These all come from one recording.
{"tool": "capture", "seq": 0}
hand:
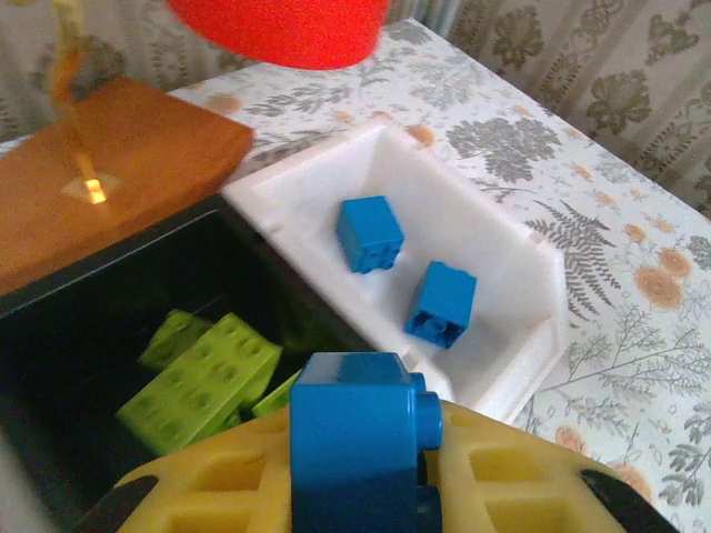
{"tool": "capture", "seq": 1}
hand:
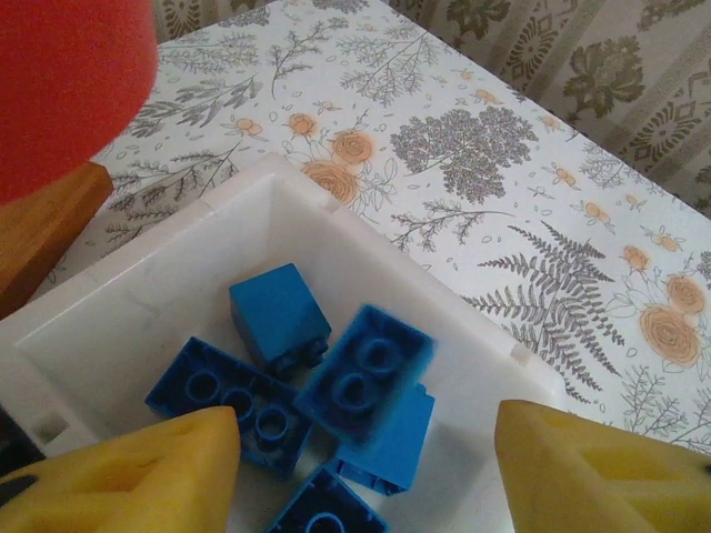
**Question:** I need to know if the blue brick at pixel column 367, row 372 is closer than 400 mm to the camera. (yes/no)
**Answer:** yes

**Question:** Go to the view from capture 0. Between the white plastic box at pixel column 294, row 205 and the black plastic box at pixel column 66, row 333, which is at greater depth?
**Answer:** The white plastic box is the farther one.

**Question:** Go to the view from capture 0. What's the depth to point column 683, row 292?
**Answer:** 353 mm, roughly.

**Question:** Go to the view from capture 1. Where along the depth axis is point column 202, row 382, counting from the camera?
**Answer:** Depth: 177 mm.

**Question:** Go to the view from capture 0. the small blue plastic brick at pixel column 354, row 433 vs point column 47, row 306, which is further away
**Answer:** Point column 47, row 306 is further.

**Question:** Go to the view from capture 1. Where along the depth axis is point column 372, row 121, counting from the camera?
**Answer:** About 318 mm.

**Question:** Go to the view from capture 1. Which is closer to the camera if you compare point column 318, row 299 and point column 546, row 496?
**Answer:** Point column 546, row 496, it seems.

